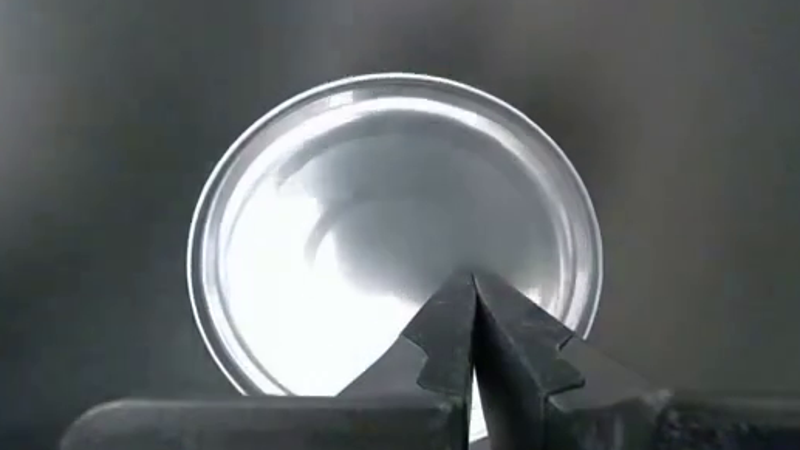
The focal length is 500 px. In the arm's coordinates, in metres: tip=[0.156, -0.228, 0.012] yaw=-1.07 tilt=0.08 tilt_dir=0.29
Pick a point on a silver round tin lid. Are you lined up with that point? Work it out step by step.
Silver round tin lid: at (393, 229)
Spot straight below the gripper: (465, 250)
Gap right in the image ≈ -0.019 m
Gap up in the image ≈ 0.006 m
Image right, in the arm's axes = (cos(yaw), sin(yaw)) = (cos(-1.07), sin(-1.07)) = (0.480, -0.877)
Image up, in the arm's axes = (-sin(yaw), cos(yaw)) = (0.877, 0.480)
Move = gap right · image right + gap up · image up = -0.019 · (0.480, -0.877) + 0.006 · (0.877, 0.480) = (-0.004, 0.020) m
Target = tip + move = (0.156, -0.228) + (-0.004, 0.020) = (0.152, -0.208) m
Length of the move = √((-0.004)² + 0.020²) = 0.02040 m
Lined up (within 0.02 m)? 0.02040 ≥ 0.02, so no
